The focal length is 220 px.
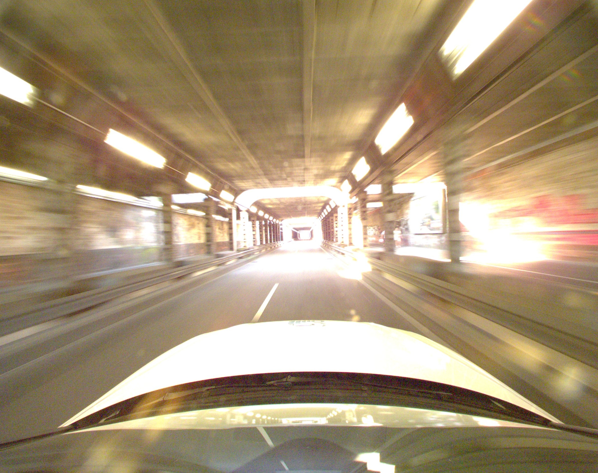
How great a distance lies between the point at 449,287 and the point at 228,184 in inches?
473

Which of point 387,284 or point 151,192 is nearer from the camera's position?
point 387,284

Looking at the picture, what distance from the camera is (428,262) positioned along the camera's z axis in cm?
516

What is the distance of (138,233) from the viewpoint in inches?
578

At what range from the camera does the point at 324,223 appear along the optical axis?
31.1m

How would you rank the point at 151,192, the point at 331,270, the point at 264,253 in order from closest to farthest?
1. the point at 331,270
2. the point at 151,192
3. the point at 264,253

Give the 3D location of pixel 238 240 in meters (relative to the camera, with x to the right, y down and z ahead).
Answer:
(-10.44, 0.85, 36.37)

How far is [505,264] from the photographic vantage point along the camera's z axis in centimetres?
772

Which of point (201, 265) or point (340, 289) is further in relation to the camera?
point (201, 265)

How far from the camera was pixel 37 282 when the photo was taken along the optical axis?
897cm

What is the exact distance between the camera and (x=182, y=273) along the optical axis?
770 cm

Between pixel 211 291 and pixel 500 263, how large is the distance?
386 inches

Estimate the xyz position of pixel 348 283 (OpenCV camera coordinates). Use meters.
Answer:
(1.46, 1.54, 7.13)

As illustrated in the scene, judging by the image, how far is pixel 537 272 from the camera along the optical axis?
617 centimetres

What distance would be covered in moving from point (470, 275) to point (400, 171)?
4177 mm

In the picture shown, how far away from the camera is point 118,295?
505 centimetres

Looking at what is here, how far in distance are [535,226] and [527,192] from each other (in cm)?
140

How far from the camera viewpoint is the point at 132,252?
14.1 m

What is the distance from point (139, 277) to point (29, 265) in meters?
7.07

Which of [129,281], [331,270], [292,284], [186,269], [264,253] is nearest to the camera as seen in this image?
[129,281]

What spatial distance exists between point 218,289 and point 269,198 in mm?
12204

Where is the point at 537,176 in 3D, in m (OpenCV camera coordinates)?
(9.03, -2.24, 8.63)
